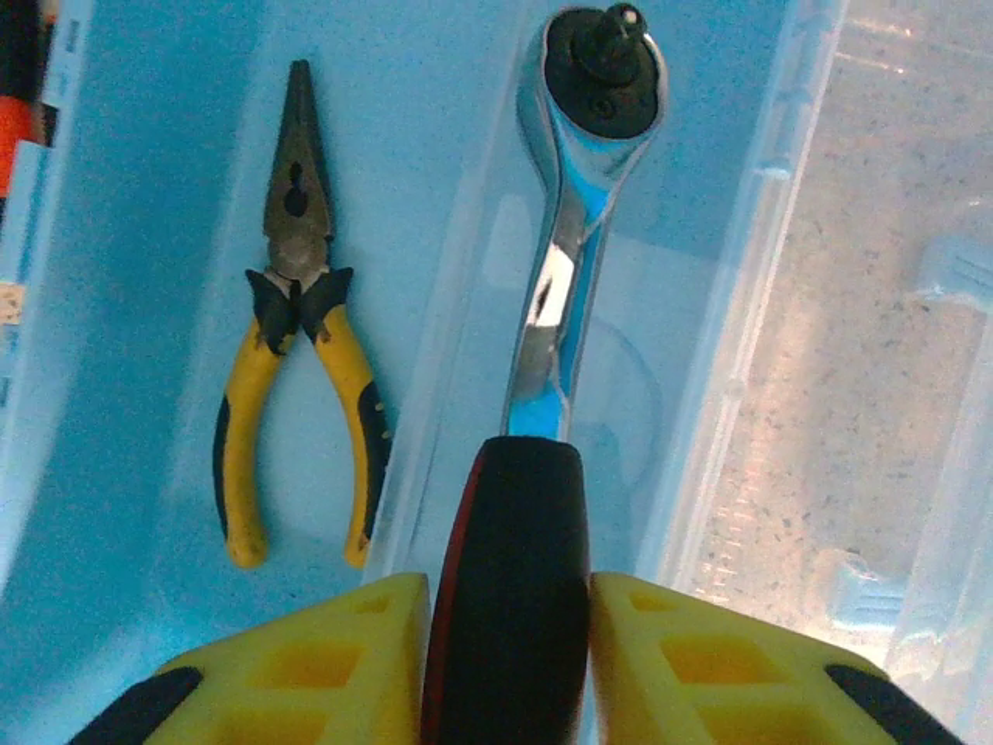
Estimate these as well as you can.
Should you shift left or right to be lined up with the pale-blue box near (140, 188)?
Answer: left
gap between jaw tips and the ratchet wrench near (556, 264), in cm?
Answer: 6.4 centimetres
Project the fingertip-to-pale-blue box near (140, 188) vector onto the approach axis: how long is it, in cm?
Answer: 9.4 centimetres
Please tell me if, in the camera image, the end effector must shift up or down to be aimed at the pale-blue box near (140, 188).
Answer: up
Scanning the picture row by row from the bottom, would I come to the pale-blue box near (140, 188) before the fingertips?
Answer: no
